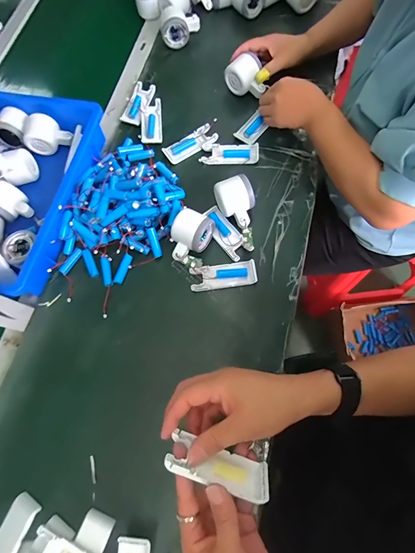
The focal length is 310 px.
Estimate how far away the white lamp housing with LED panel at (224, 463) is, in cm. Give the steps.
Endpoints: (165, 455), (269, 494)
True span: about 11.0 cm
Span in pixels = sqrt((269 - 165)^2 + (494 - 455)^2) = 111 px
Distance from the camera = focal length * true span / span in pixels = 310 * 11.0 / 111 = 30.7 cm
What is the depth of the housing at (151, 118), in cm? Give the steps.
Endpoints: (156, 97), (157, 144)
True span: about 9.0 cm
Span in pixels = sqrt((157 - 156)^2 + (144 - 97)^2) = 47 px
Distance from the camera = focal length * true span / span in pixels = 310 * 9.0 / 47 = 59.4 cm
